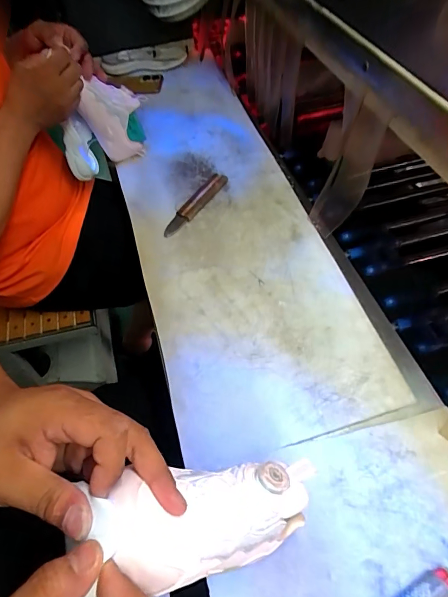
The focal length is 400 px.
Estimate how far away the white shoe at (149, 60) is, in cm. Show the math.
Edges: (102, 68), (188, 53)
Physical span parallel to the image plane: about 21.9 cm
Span in the image = sqrt((188 - 102)^2 + (68 - 53)^2) = 87 px
Distance from the camera = focal length * physical span / span in the image = 400 * 21.9 / 87 = 100.7 cm
